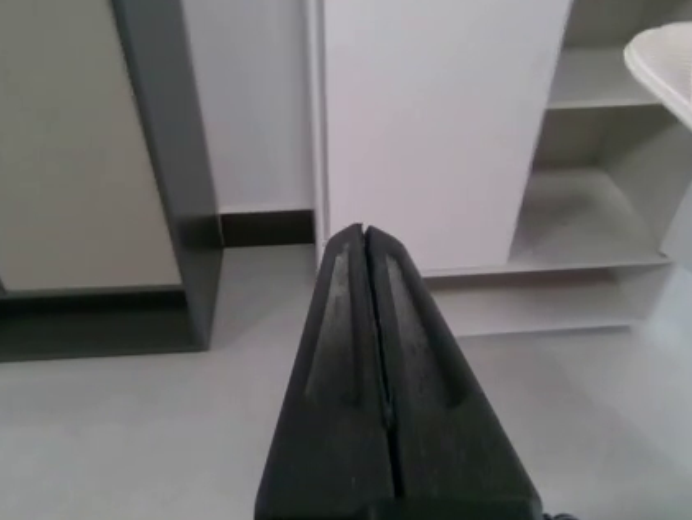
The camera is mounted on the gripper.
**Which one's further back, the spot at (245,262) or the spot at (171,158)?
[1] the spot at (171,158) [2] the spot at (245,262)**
2

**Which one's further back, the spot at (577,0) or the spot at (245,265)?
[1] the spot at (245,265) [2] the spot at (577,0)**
1

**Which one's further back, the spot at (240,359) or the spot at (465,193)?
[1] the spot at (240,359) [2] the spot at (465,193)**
1

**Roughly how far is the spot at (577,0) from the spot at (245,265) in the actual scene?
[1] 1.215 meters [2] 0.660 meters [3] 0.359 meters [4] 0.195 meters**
2

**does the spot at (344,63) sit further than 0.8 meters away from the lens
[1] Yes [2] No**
2

